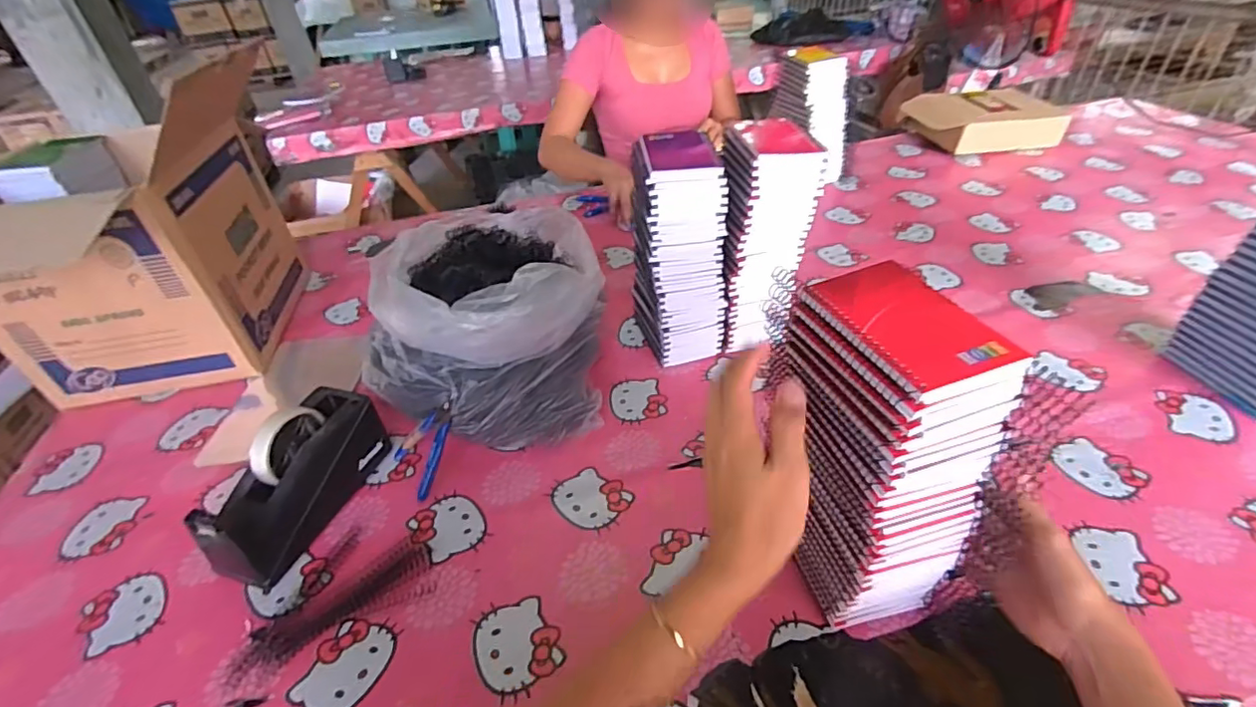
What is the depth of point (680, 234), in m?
0.701
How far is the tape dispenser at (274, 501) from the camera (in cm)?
60.9
